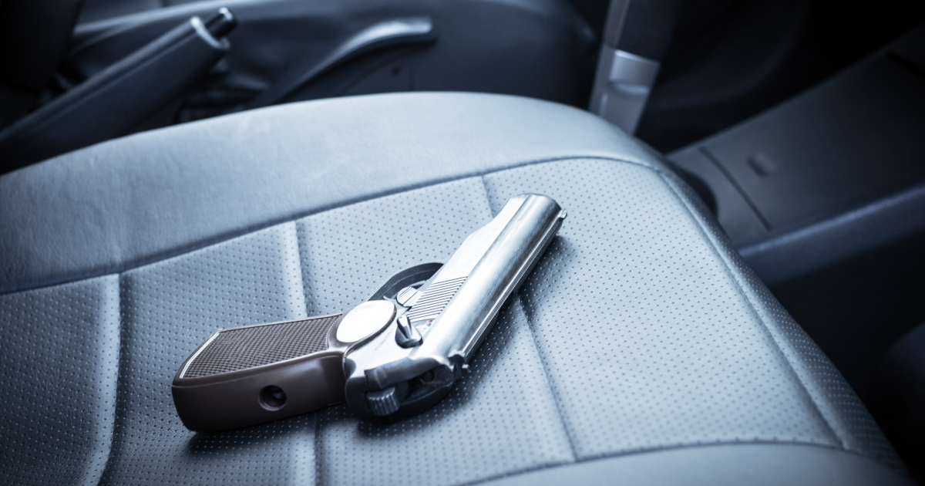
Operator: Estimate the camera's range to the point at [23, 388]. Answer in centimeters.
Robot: approximately 40.9cm
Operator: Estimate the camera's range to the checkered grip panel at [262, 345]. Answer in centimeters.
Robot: approximately 37.0cm
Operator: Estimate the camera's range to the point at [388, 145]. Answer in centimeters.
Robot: approximately 48.5cm
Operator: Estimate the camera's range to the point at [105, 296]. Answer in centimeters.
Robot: approximately 43.2cm
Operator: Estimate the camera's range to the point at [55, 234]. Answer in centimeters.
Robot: approximately 46.2cm
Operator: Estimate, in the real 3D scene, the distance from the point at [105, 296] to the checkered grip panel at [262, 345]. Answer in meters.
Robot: approximately 0.117m
